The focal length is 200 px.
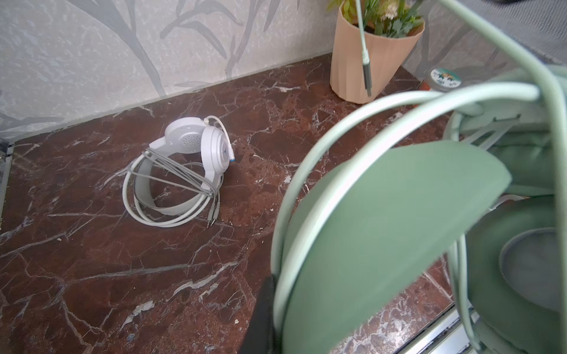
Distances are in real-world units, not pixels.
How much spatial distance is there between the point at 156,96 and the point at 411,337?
0.791 m

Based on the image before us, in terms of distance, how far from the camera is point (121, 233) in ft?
1.259

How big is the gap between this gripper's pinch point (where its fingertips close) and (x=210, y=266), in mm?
317

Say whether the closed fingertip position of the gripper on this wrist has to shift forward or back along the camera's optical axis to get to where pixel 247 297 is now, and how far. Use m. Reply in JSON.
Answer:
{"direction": "forward", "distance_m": 0.248}

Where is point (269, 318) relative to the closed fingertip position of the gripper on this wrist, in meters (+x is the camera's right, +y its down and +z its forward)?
(-0.004, -0.004, -0.023)

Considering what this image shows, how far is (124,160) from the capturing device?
1.517 ft

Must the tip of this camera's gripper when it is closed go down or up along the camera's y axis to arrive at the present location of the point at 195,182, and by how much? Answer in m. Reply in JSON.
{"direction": "up", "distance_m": 0.039}

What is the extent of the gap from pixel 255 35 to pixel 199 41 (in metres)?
0.163

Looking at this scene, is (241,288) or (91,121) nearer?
(241,288)

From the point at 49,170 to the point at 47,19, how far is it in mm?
287

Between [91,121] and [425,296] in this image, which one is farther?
[91,121]

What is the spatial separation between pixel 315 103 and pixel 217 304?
0.513m

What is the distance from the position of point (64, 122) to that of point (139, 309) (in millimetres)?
503

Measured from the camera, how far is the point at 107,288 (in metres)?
0.340

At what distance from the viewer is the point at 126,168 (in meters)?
0.452

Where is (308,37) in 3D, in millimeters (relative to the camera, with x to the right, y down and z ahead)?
(87, -441, 674)

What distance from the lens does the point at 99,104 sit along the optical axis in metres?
0.535

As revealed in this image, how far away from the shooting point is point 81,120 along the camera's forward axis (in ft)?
1.692

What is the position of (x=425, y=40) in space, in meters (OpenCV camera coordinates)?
(0.479, -0.424, 0.662)

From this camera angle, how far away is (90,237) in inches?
14.89

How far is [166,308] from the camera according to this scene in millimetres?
331

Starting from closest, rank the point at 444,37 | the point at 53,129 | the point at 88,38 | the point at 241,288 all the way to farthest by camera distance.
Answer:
the point at 241,288
the point at 88,38
the point at 53,129
the point at 444,37

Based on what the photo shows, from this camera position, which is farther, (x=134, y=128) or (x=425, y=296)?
(x=134, y=128)

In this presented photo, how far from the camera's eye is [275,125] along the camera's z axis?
53.4cm

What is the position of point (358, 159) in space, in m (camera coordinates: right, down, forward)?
(0.027, -0.006, 0.070)

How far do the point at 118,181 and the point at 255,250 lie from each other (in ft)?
1.096

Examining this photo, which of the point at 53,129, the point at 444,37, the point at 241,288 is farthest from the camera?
the point at 444,37
